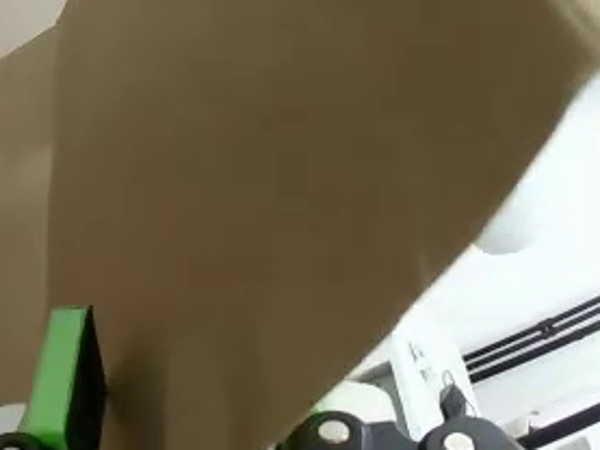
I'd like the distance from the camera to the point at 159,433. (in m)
The point at 159,433 sits about 0.138 m away.

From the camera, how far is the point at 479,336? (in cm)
257.8 cm, roughly.

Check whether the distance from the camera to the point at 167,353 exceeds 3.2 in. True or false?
True.

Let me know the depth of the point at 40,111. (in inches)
It's about 10.9 in away.

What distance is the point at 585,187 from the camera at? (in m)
The camera is 2.607 m from the point at 585,187.

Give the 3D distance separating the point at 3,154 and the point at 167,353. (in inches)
About 6.4 in apart.

